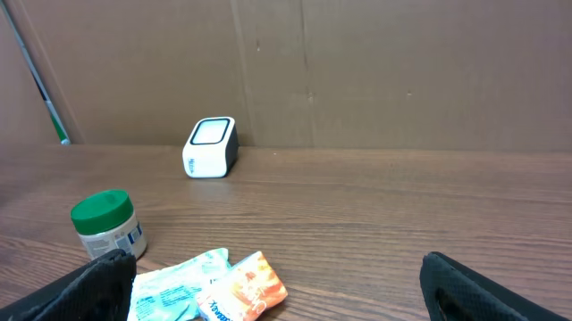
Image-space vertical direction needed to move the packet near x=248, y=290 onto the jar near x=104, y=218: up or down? up
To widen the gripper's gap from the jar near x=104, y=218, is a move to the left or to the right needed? right
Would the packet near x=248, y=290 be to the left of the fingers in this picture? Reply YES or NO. YES
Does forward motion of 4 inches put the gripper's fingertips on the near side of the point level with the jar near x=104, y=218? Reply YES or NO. YES
